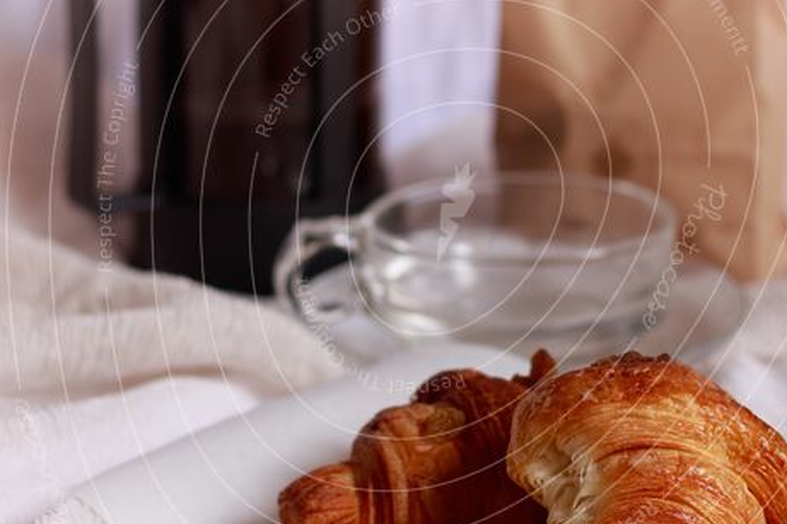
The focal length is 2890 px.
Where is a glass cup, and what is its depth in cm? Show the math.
Pixel: (490, 260)
Opposite edges: (275, 267), (668, 256)
Size in pixels = √((668 - 275)² + (267 - 256)²) = 393 px
Physical size ≈ 13.9 cm
Distance = focal length · physical size / size in pixels = 2890 · 13.9 / 393 = 102.2 cm
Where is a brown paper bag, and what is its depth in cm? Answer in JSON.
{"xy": [654, 50], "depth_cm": 108.4}
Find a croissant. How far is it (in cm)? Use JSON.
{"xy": [656, 500], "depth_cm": 77.8}
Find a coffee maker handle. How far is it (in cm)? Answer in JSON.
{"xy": [84, 57], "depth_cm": 107.7}
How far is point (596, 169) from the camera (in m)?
1.11
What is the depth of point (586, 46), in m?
1.09
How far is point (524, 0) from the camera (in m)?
1.09
